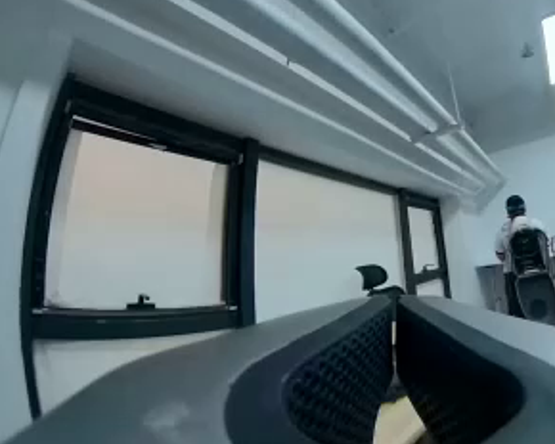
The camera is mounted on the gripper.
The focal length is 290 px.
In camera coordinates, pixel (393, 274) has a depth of 2.38 m.
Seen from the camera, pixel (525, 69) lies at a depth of 2.17 m.
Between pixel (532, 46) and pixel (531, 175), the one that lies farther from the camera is pixel (531, 175).
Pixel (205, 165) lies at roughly 1.47 m from the camera.
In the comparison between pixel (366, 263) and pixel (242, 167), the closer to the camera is pixel (242, 167).
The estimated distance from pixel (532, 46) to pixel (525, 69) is 0.43 m.
